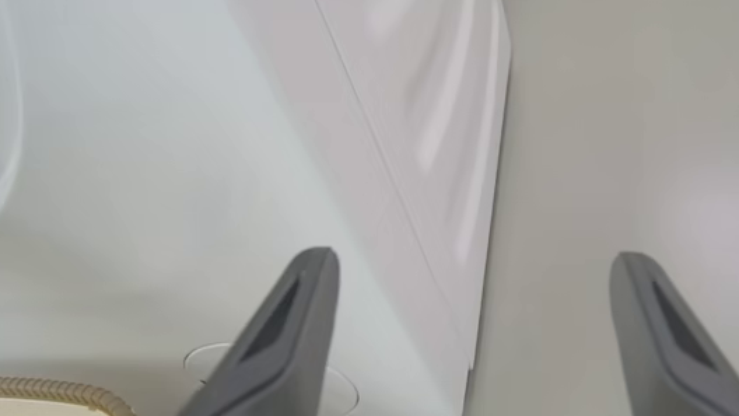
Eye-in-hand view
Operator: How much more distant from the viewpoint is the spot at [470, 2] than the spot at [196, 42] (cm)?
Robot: Estimated 28.7cm.
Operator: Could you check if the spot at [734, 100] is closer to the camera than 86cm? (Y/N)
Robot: Y
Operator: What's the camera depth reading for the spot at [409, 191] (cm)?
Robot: It's about 34.6cm away.
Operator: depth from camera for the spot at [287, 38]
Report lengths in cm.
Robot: The depth is 23.9cm.
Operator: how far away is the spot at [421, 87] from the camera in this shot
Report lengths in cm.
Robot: Its depth is about 37.9cm.
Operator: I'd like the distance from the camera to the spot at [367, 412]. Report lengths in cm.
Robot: About 42.6cm from the camera.
